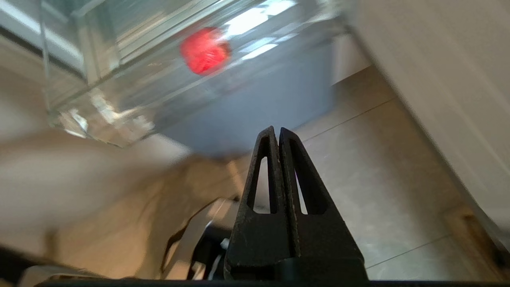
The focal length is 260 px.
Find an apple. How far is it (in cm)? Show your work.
Pixel: (204, 50)
Edges: (185, 62), (227, 40)
Apparent span = sqrt((227 - 185)^2 + (62 - 40)^2) = 47 px
Actual span: about 7.6 cm
Depth = focal length * actual span / apparent span = 260 * 7.6 / 47 = 42.0 cm
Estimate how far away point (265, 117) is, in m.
1.009
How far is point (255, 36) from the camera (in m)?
0.436
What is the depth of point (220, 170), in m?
1.332
